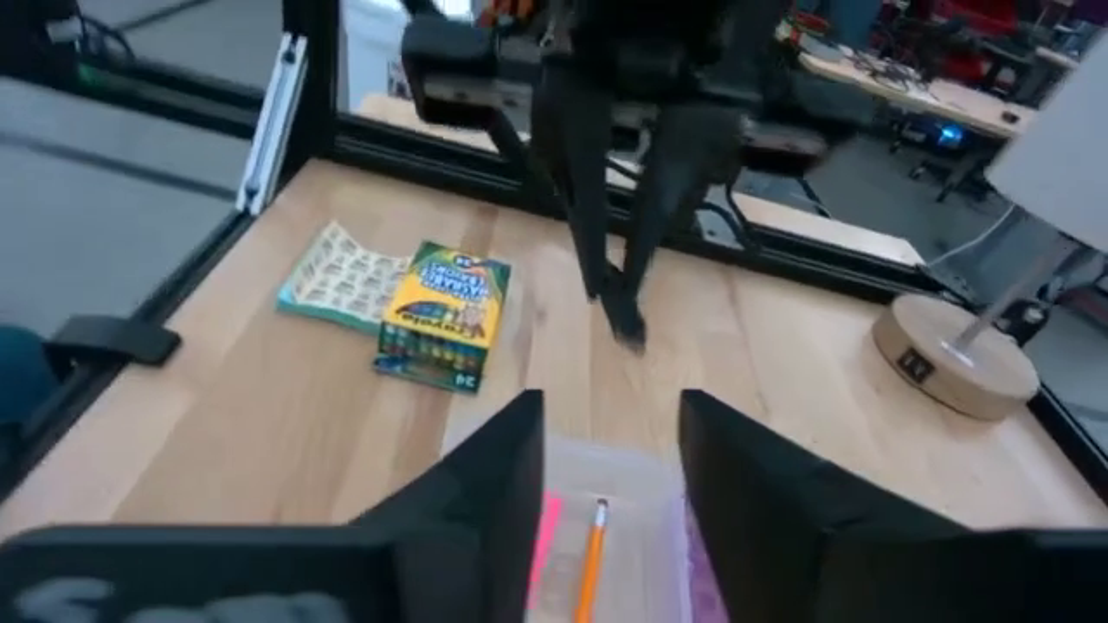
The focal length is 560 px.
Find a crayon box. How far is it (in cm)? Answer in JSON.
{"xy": [437, 315], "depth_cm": 37.5}
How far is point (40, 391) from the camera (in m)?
0.305
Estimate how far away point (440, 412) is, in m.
0.351
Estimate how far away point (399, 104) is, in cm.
65.2
